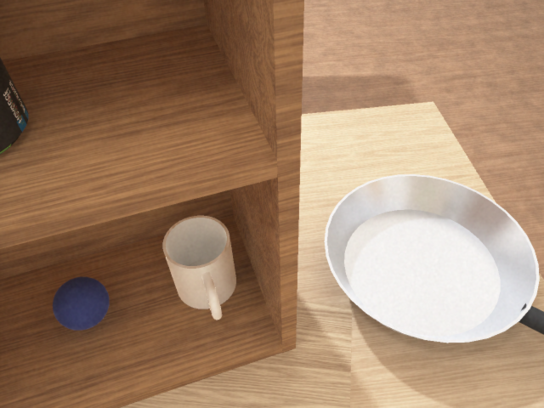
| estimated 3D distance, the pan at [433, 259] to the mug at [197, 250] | 0.291 m |
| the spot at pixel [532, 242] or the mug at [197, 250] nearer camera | the mug at [197, 250] |
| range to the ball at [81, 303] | 0.464 m |
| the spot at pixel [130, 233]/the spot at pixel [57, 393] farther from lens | the spot at pixel [130, 233] |
